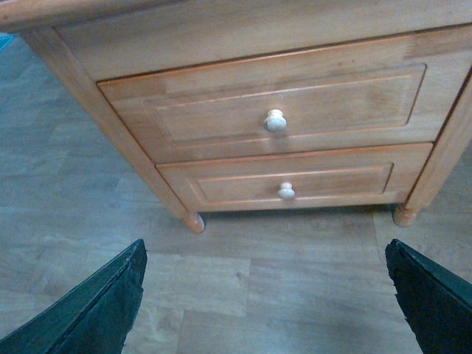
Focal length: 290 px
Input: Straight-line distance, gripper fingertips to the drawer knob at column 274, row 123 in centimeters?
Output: About 23.8 cm
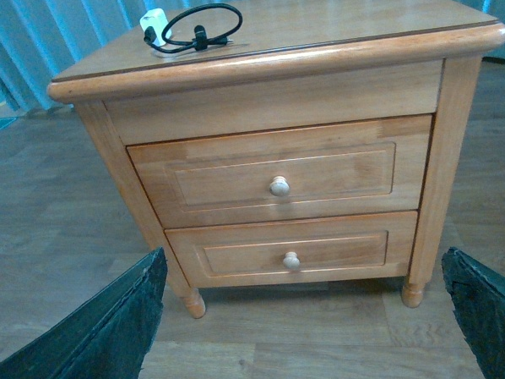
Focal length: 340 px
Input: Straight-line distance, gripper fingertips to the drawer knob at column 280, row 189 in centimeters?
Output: About 33.4 cm
